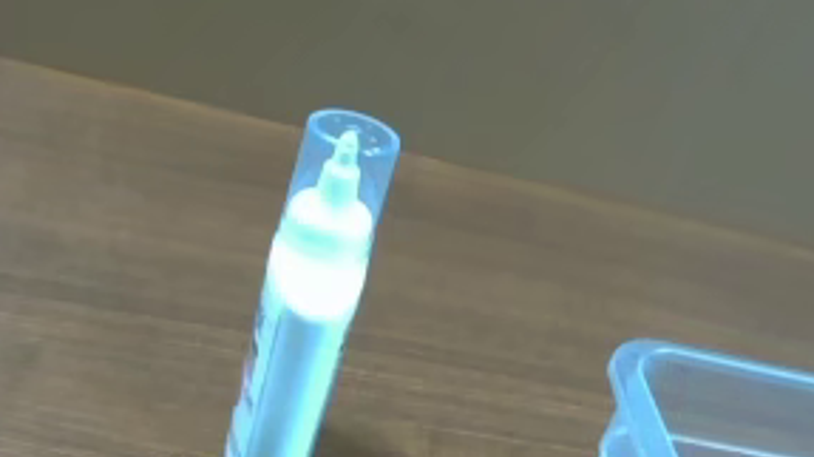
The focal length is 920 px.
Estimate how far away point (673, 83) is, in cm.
60.2
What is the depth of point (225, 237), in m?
0.483
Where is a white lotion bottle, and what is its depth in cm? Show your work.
Location: (341, 168)
Endpoints: (263, 299), (350, 322)
Apparent span = √((350 - 263)² + (322 - 299)²) = 90 px
True span ≈ 2.9 cm
Distance = focal length × true span / apparent span = 920 × 2.9 / 90 = 29.6 cm
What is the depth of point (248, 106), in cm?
61.4
